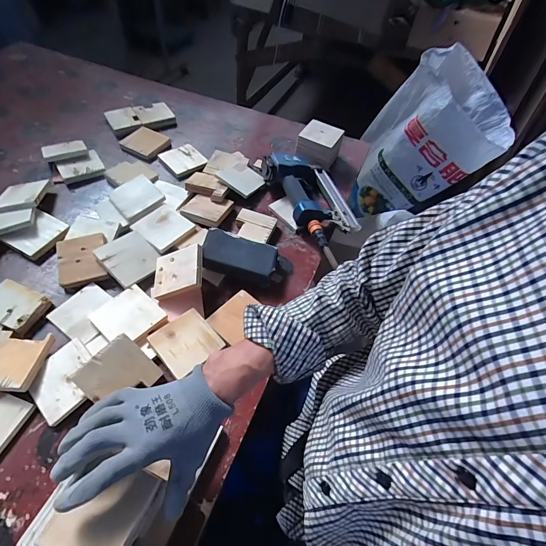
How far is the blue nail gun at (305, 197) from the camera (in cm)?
74.3
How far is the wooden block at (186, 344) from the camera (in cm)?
53.7
